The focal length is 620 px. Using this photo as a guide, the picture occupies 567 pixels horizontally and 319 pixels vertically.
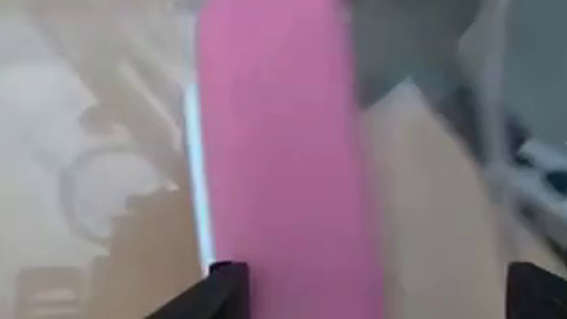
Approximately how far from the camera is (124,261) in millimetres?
181

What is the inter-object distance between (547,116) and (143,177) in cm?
19.1

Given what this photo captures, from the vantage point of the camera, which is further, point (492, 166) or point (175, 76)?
point (492, 166)

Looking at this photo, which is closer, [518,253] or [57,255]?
[57,255]

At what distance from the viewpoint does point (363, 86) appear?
205 millimetres

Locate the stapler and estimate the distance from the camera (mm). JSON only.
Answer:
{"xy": [292, 238], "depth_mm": 115}

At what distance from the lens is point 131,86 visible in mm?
188

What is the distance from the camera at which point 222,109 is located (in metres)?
0.113

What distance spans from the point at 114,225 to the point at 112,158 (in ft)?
0.064

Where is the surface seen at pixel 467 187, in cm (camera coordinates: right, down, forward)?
(6.4, 1.0, 20.9)

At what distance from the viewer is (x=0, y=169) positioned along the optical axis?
0.585 ft

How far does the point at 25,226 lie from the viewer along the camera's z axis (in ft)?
0.583

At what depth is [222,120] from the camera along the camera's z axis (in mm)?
113

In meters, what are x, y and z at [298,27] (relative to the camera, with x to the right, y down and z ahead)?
(0.003, -0.024, 0.114)

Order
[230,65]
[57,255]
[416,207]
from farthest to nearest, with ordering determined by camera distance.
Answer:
1. [416,207]
2. [57,255]
3. [230,65]

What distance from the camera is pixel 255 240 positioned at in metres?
0.115

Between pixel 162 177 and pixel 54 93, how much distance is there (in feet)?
0.128

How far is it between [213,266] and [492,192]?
0.134 m
